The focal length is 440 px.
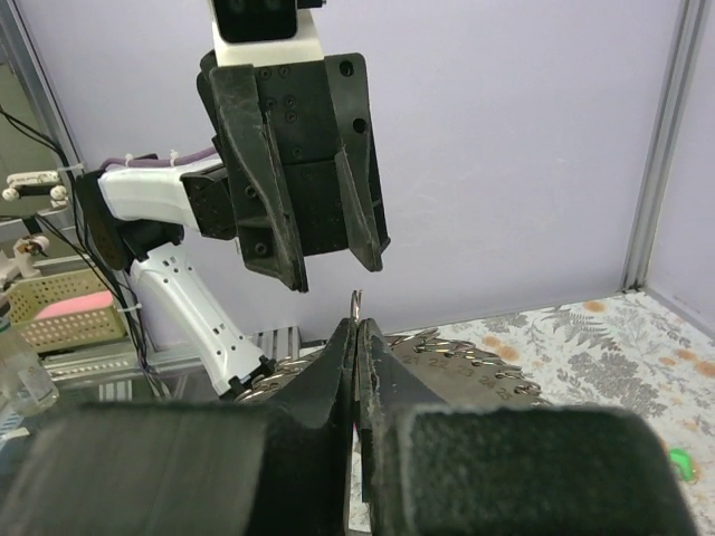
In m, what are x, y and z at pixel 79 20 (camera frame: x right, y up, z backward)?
(-0.391, 0.350, -0.600)

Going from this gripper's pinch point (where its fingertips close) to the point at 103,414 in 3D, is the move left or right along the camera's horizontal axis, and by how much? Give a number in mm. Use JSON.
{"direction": "left", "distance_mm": 20}

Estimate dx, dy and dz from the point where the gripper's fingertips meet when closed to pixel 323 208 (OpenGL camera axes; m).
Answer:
(-0.020, 0.054, -0.089)

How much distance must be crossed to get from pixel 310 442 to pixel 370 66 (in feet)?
2.390

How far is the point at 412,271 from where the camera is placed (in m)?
0.869

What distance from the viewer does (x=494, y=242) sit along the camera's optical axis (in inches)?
33.96

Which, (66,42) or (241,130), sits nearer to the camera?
(241,130)

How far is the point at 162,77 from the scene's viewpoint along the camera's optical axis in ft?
2.118

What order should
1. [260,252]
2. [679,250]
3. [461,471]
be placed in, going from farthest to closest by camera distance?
[679,250] → [260,252] → [461,471]

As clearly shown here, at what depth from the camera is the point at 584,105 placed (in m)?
0.761

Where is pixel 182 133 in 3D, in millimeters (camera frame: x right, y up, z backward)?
(-282, 220, -685)

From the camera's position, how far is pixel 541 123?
0.766 m

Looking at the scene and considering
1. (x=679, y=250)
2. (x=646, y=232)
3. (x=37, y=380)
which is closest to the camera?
(x=37, y=380)

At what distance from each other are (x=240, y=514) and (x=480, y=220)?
33.44 inches

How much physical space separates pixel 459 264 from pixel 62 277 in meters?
0.955

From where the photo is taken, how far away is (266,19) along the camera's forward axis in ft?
0.720

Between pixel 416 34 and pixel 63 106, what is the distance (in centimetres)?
54.5

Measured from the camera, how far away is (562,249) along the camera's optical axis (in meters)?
0.892

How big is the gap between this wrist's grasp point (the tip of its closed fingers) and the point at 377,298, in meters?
0.737

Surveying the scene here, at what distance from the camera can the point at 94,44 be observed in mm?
615

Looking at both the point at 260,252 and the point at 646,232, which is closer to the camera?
the point at 260,252

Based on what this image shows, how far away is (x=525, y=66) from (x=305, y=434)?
0.813 metres

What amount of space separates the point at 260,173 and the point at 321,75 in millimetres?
71

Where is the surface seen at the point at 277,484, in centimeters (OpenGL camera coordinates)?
(-0.6, -1.6, -3.3)

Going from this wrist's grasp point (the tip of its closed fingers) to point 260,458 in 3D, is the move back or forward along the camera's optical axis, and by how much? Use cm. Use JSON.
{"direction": "back", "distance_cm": 11.7}

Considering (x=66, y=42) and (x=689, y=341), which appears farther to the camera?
(x=689, y=341)

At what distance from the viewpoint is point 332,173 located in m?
0.236
